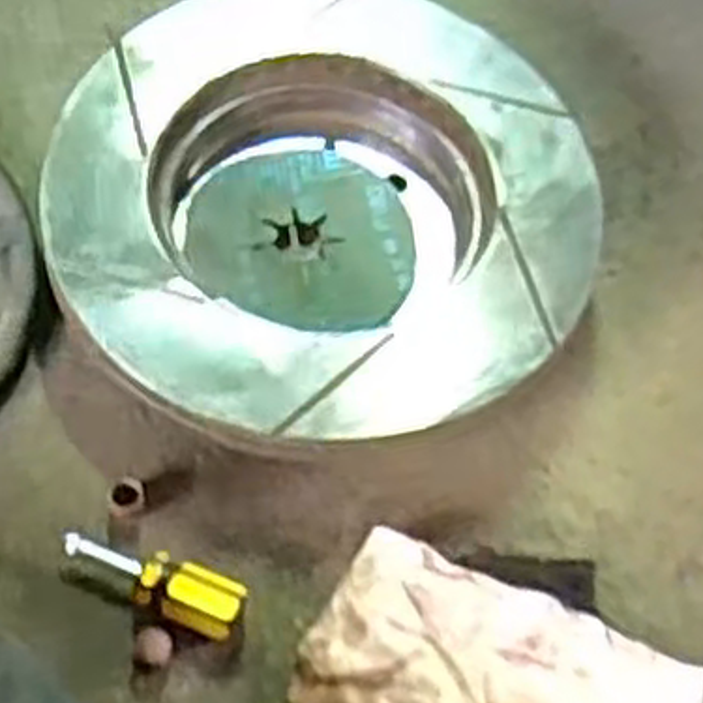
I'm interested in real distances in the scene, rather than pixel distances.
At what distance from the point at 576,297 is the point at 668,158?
5.56 inches

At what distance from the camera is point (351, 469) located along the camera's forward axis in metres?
0.59

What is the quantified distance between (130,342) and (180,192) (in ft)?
0.35

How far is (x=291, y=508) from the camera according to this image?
581 mm

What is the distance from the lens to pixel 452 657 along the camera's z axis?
1.788ft

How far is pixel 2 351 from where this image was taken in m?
0.60

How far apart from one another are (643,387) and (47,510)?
0.908 ft

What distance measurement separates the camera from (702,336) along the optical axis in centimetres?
63.6

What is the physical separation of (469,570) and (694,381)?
151 millimetres

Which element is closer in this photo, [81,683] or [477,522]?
[81,683]

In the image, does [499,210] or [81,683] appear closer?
[81,683]

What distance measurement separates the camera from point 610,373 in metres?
0.62

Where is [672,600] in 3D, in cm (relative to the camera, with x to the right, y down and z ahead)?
(13.6, 10.6, 57.4)

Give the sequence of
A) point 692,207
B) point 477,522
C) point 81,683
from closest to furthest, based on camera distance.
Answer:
point 81,683
point 477,522
point 692,207

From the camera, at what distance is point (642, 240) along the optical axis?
668 mm

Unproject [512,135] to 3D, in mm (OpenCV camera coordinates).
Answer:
(77, -103, 637)

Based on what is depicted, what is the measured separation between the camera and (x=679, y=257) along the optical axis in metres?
0.67

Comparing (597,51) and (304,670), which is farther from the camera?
(597,51)

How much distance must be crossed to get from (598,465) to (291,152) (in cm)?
21.4

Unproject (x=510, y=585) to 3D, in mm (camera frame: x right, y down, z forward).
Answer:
(66, 97, 559)

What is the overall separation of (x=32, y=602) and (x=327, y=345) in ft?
0.53

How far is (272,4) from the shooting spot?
0.68 m

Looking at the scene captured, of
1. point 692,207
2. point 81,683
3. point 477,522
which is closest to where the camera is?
point 81,683
